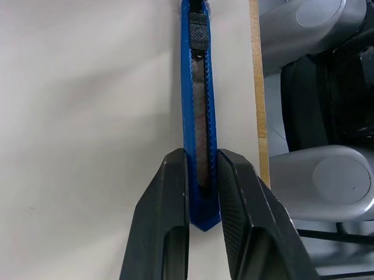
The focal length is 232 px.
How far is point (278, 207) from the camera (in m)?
0.064
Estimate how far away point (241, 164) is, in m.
0.077
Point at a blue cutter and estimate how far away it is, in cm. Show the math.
Pixel: (198, 110)
Edge pixels: (182, 116), (214, 114)
Apparent size = √((214 − 182)² + (116 − 114)²) = 32 px
Actual size ≈ 1.5 cm
Depth = focal length × actual size ÷ apparent size = 232 × 1.5 ÷ 32 = 10.9 cm
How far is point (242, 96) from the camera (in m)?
0.128
